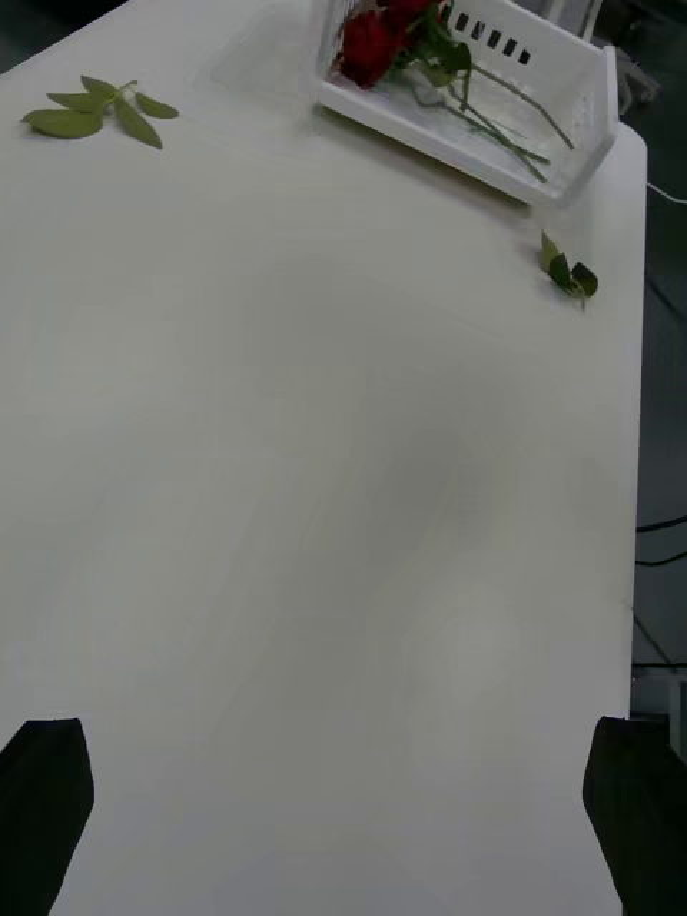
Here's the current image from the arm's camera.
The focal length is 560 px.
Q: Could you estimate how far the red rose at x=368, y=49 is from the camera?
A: 26.8 in
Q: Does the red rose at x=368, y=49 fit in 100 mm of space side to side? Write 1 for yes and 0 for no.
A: 1
